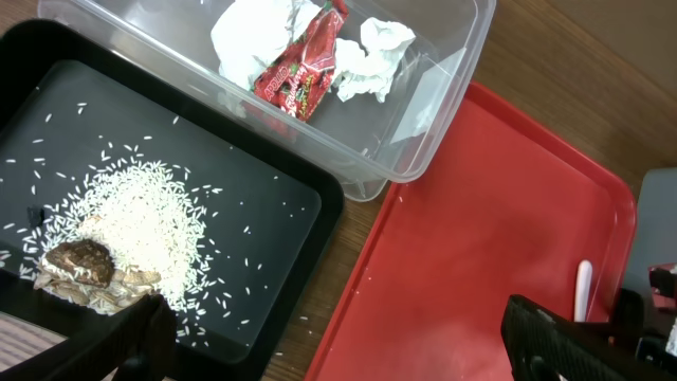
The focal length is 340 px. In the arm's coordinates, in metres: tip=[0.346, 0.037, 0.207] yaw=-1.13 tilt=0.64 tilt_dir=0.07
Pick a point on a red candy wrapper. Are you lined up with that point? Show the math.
Red candy wrapper: pixel (292, 85)
Where the gripper would land if lowered vertically: (274, 260)
Error right in the picture ≈ 0.007 m
Error up in the picture ≈ 0.151 m
Picture right, in the arm's axes = (cos(yaw), sin(yaw)) = (cos(-1.13), sin(-1.13)) = (0.427, -0.904)
Picture up, in the arm's axes = (-sin(yaw), cos(yaw)) = (0.904, 0.427)
Move = error right × picture right + error up × picture up = 0.007 × (0.427, -0.904) + 0.151 × (0.904, 0.427) = (0.139, 0.058) m
New position = tip + move = (0.346, 0.037) + (0.139, 0.058) = (0.485, 0.095) m
Length of the move = √(0.139² + 0.058²) = 0.151 m
Lined up (within 0.02 m)? 0.151 ≥ 0.02, so no
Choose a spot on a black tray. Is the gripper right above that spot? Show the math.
Black tray: pixel (280, 197)
Where the gripper would land if lowered vertically: (274, 260)
Error right in the picture ≈ 0.003 m
Error up in the picture ≈ 0.056 m
Picture right, in the arm's axes = (cos(yaw), sin(yaw)) = (cos(-1.13), sin(-1.13)) = (0.427, -0.904)
Picture up, in the arm's axes = (-sin(yaw), cos(yaw)) = (0.904, 0.427)
Move = error right × picture right + error up × picture up = 0.003 × (0.427, -0.904) + 0.056 × (0.904, 0.427) = (0.052, 0.021) m
New position = tip + move = (0.346, 0.037) + (0.052, 0.021) = (0.398, 0.058) m
Length of the move = √(0.052² + 0.021²) = 0.056 m
Lined up (within 0.02 m)? 0.056 ≥ 0.02, so no
